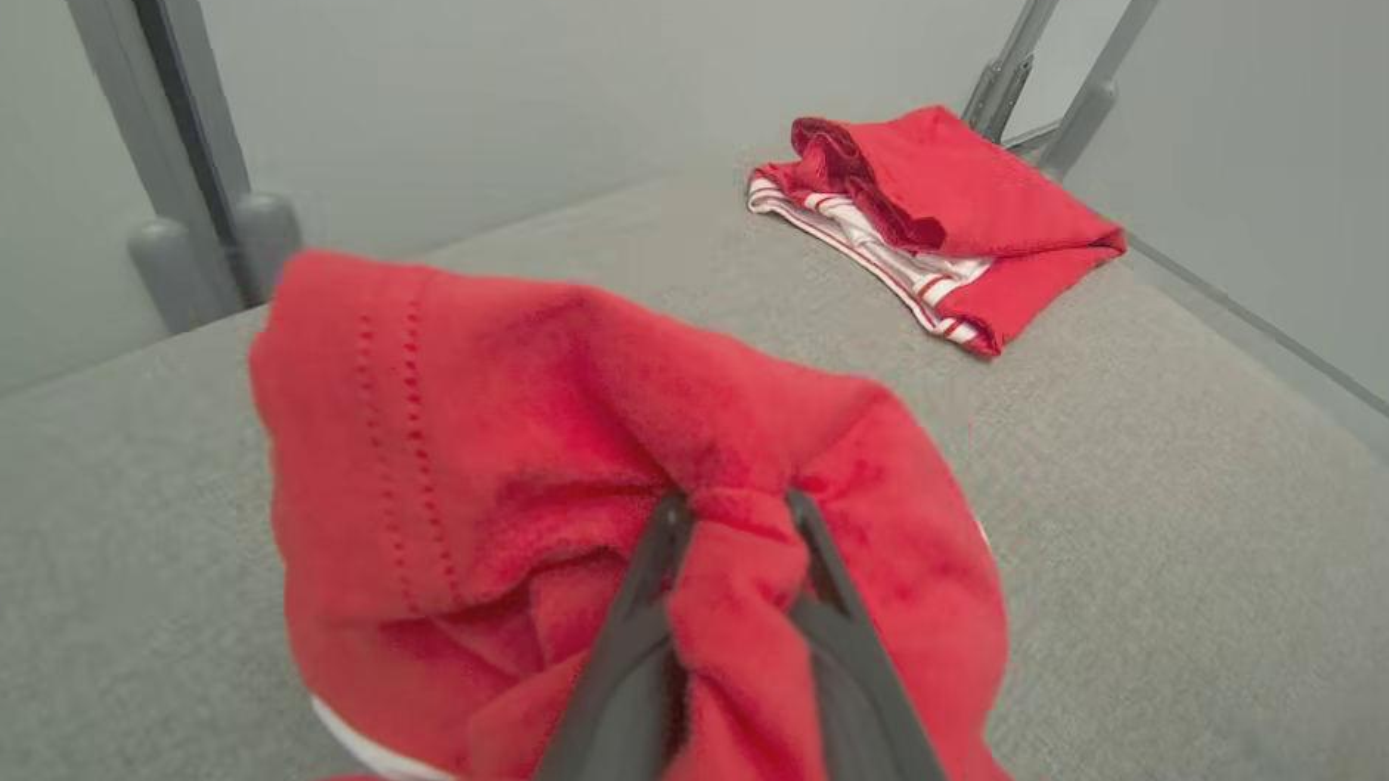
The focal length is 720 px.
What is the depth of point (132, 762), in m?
0.185
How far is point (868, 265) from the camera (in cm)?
40.0
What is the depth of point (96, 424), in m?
0.257
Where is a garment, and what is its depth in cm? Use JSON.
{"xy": [949, 217], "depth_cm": 38.9}
